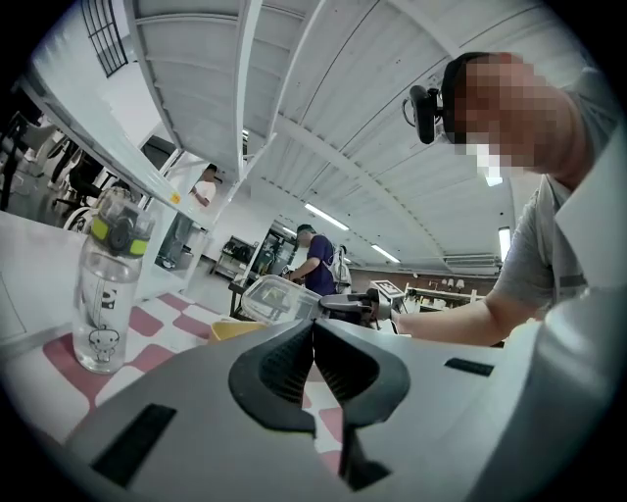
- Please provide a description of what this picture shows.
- A wide-angle view from a gripper shows its dark jaws above a table with a checked covering, a clear water bottle on the left, and several people in a workshop-like room with a white ceiling.
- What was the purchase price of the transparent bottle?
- The photo cannot show that.
- What distance separates point column 192, row 155 from the lid at column 278, row 300?
- I get 1.37 m.
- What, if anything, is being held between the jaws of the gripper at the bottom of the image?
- Nothing.
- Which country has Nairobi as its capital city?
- Nairobi is the capital city of Kenya.
